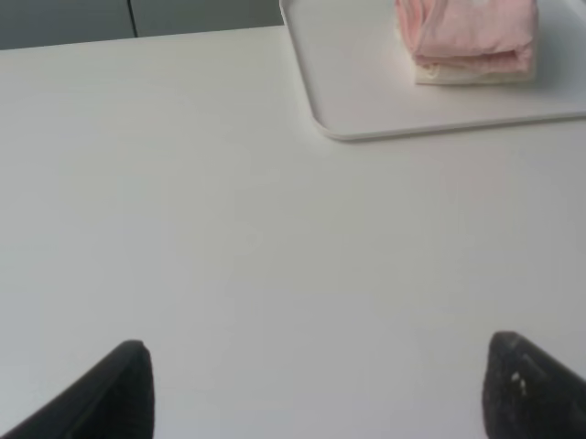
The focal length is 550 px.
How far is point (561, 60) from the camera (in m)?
0.651
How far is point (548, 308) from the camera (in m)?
0.442
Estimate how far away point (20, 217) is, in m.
0.470
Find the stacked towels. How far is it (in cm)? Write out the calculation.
Pixel: (467, 37)
Edges: (404, 42), (536, 42)
Size in the image = 536 - 404 = 132 px
Real size ~ 12.9 cm
Depth = focal length * real size / size in the image = 550 * 12.9 / 132 = 53.8 cm
